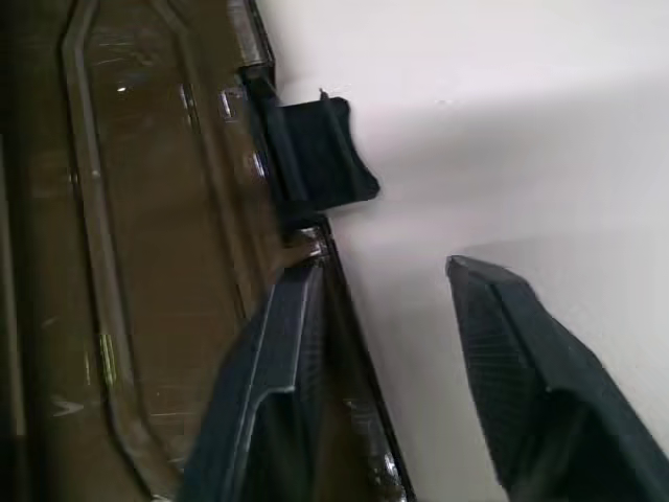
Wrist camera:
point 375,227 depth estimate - 0.11 metres
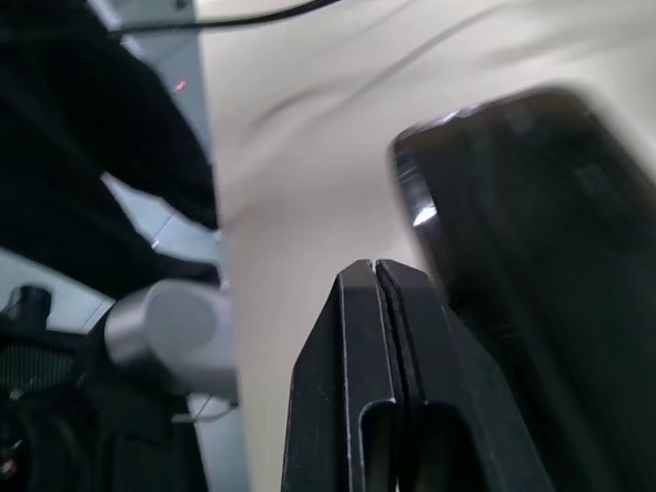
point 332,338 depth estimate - 0.07 metres
